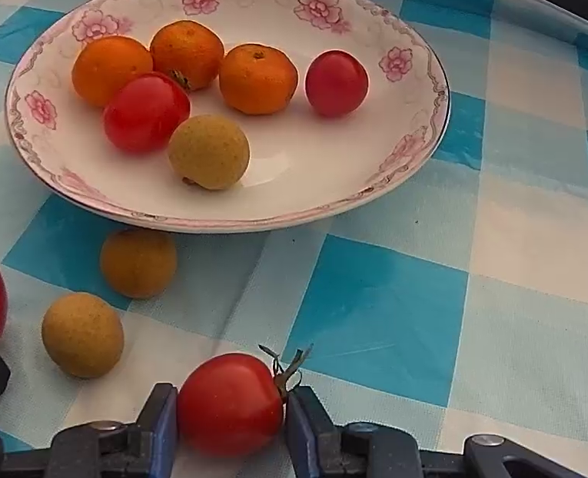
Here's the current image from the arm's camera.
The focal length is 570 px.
Report the depth value at the spot at (x=346, y=374). Roughly is fine. Tell me briefly.
Estimated at 179 mm.
Check whether the spot at (x=148, y=475) lies at a greater depth than the small stemmed tomato at (x=225, y=394). (yes/no)
no
Under 100 mm from the camera, the spot at (x=285, y=231)? (yes/no)
no
